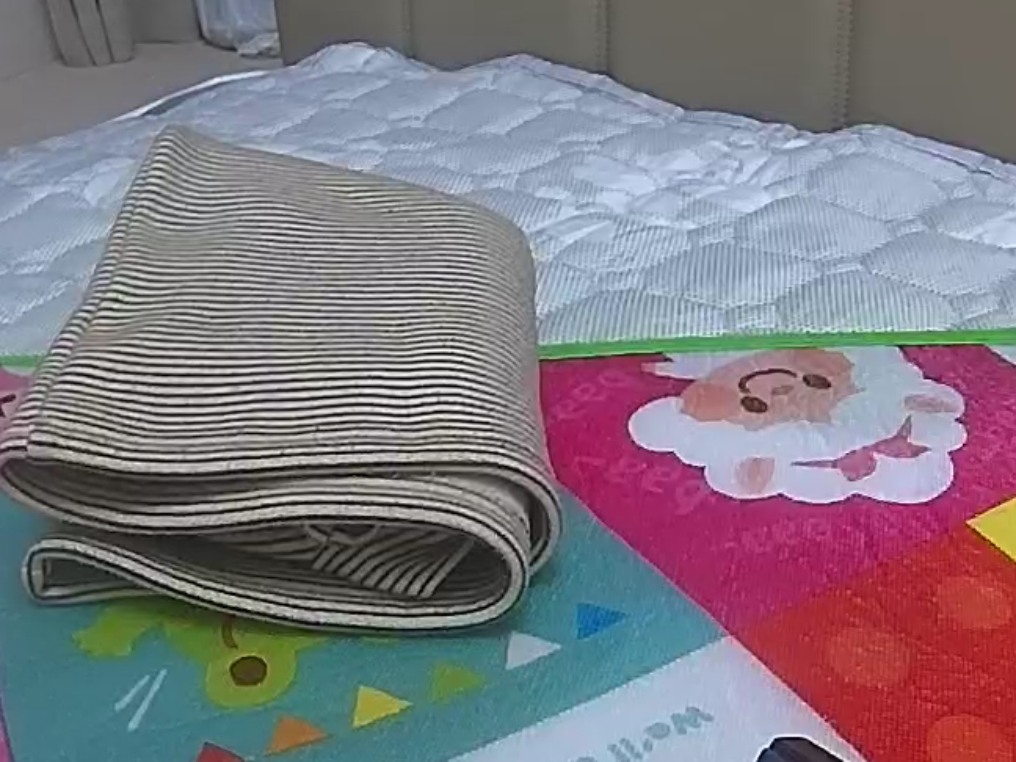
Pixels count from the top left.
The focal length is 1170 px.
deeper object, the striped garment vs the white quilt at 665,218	white quilt
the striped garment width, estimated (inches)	6
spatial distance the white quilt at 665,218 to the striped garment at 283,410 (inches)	12
